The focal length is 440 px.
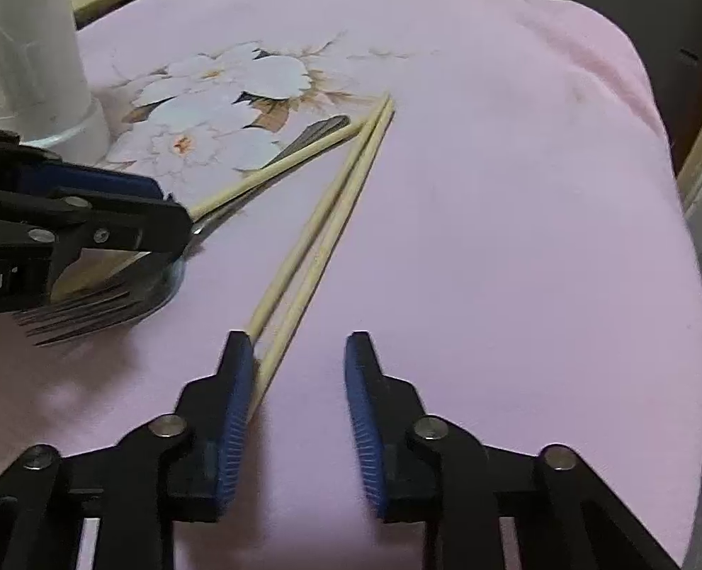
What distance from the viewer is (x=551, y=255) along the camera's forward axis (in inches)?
6.36

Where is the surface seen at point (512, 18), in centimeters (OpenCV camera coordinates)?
(14.7, -21.9, 30.3)

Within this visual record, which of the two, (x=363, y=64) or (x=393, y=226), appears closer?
(x=393, y=226)

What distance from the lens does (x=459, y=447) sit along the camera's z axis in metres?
0.080

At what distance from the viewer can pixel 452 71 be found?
249 mm

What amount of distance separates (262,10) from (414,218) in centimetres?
25.1

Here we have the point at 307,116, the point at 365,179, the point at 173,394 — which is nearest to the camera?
the point at 173,394

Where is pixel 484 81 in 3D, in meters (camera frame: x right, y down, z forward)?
(0.087, -0.123, 0.243)

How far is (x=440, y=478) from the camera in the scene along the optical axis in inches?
2.89

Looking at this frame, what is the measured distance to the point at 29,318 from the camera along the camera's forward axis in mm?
129

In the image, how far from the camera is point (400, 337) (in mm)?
140

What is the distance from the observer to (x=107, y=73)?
238mm

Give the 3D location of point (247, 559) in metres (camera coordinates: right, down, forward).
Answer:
(-0.024, 0.074, 0.096)

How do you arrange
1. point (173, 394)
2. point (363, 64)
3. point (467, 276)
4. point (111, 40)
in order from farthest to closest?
point (111, 40), point (363, 64), point (467, 276), point (173, 394)

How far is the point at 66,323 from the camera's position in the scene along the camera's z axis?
131mm

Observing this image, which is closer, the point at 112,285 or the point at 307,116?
the point at 112,285

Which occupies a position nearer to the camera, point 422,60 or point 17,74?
point 17,74

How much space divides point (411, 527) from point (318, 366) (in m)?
0.057

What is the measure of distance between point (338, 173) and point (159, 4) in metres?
0.305

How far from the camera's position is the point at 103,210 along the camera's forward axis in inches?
4.57

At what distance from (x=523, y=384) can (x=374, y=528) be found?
6.3 cm

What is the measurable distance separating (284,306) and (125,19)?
0.342 m

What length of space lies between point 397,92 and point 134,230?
0.171 meters
